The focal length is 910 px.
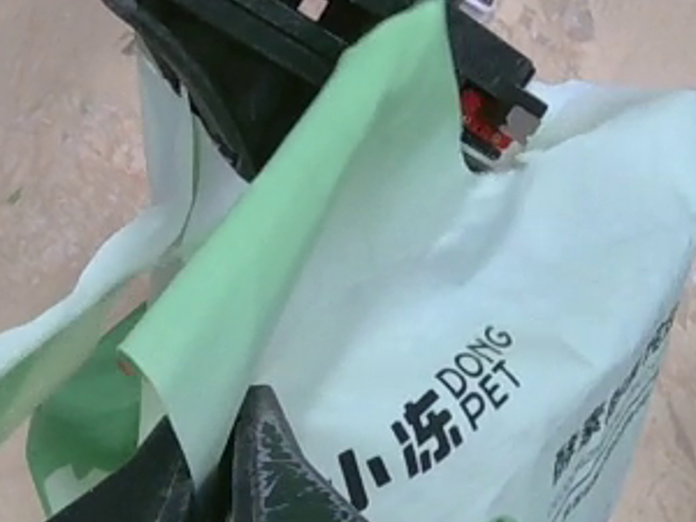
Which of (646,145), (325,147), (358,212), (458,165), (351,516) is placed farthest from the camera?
(646,145)

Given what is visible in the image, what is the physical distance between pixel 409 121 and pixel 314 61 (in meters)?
0.022

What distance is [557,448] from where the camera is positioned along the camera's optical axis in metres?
0.211

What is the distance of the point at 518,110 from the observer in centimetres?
19.6

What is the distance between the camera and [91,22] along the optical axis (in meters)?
0.417

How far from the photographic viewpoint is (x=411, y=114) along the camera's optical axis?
0.169 m

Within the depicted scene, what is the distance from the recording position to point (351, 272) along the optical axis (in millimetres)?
173

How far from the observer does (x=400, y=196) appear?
0.586 ft

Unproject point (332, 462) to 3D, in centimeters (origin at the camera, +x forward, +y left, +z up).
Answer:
(16.8, 0.3, -3.7)

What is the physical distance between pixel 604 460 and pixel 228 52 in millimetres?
144

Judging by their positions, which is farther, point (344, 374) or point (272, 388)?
point (344, 374)

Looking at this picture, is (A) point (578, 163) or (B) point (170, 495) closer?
(B) point (170, 495)

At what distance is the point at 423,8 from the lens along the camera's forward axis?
0.539 feet

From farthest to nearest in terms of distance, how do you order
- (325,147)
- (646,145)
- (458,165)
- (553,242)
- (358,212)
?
(646,145) → (553,242) → (458,165) → (358,212) → (325,147)

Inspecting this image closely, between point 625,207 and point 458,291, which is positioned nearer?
point 458,291

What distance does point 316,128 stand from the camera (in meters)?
0.144

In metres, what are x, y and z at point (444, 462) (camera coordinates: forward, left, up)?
(0.184, -0.019, -0.040)

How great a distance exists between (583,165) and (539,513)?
3.33 inches

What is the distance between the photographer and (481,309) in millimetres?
200

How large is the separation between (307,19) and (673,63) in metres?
0.406

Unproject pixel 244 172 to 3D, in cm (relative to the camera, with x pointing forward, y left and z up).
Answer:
(18.9, 2.2, 1.9)

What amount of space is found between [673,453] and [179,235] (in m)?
0.316
